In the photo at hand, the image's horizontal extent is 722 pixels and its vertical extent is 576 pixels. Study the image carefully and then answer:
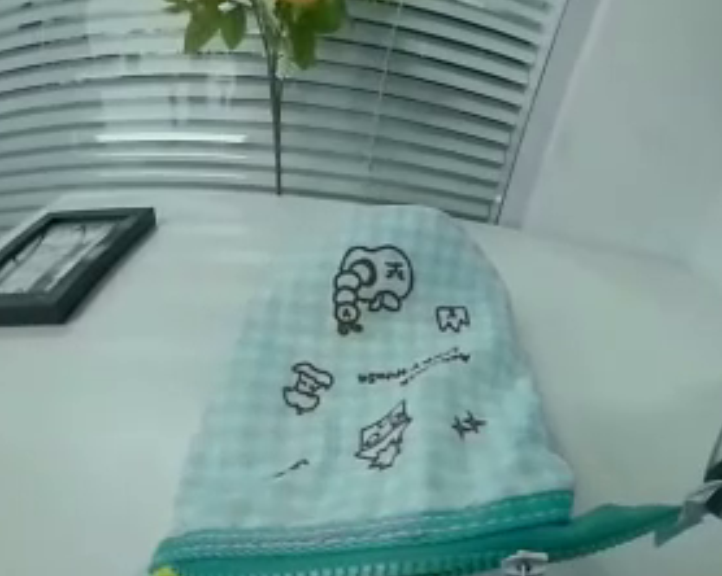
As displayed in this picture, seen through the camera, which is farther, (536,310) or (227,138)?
(227,138)

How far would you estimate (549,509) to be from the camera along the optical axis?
0.099m

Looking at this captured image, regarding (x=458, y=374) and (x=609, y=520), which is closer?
(x=609, y=520)

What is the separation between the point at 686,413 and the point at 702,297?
28.2 centimetres

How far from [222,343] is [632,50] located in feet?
1.571

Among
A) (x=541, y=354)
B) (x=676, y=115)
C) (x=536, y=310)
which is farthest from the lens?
(x=676, y=115)

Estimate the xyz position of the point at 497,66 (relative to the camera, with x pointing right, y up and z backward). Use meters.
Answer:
(0.128, 0.252, -0.410)

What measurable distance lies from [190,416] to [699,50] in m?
0.582

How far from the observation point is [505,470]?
130 mm

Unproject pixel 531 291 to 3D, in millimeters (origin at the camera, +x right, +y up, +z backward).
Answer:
(141, 1, -316)

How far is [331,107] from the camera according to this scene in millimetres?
453

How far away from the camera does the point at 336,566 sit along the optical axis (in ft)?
0.339

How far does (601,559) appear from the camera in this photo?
4.33 inches

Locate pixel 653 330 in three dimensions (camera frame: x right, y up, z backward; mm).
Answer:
(248, -26, -275)

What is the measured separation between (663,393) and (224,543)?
26.3cm

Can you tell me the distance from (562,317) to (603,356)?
5.2 cm

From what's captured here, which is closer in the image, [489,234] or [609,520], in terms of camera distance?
[609,520]

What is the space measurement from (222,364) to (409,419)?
0.377 ft

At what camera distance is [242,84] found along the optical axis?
0.438m

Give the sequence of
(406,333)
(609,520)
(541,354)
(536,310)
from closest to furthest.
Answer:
(609,520)
(406,333)
(541,354)
(536,310)

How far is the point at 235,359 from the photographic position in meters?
0.177

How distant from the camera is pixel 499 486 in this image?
123 millimetres

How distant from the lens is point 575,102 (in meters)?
0.393
